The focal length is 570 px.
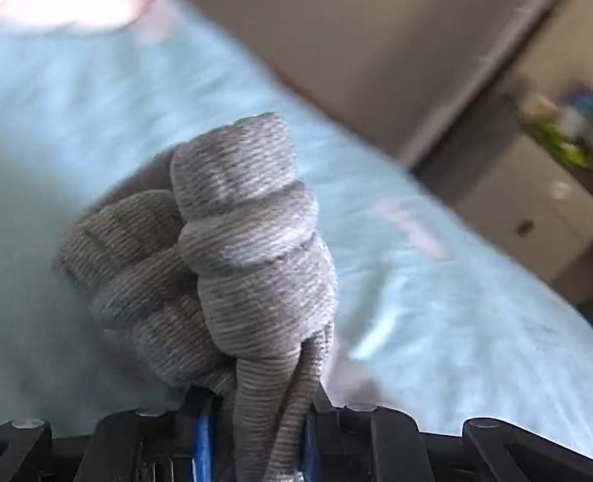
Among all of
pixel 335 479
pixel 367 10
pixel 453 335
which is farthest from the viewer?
pixel 367 10

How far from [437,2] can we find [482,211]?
68.3cm

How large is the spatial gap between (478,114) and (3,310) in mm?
1523

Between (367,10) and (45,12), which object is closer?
(45,12)

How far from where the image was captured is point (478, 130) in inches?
61.15

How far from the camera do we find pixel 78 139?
354 millimetres

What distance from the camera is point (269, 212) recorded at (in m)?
0.122

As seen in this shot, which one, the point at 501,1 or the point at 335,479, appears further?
the point at 501,1

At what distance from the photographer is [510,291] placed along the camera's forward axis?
59.5 cm

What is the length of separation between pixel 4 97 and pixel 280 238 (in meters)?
0.304

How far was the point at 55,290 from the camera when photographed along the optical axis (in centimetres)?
26.3

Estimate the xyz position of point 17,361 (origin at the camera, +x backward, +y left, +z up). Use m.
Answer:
(-0.224, 0.121, -0.053)

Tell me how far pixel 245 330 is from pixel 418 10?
5.776 ft

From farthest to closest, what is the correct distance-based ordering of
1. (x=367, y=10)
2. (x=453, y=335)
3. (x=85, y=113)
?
1. (x=367, y=10)
2. (x=453, y=335)
3. (x=85, y=113)

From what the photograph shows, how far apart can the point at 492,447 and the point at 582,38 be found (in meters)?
1.813

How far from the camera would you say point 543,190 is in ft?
4.678

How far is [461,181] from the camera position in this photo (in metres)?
1.531

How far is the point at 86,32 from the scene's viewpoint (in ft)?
1.502

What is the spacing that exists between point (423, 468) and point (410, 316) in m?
0.366

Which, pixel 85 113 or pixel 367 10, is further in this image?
pixel 367 10

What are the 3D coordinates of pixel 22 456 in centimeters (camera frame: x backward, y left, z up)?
(-7.7, 4.2, -3.4)

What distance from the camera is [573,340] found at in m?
0.611

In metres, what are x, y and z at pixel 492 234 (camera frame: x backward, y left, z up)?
(-1.513, -0.545, 0.018)
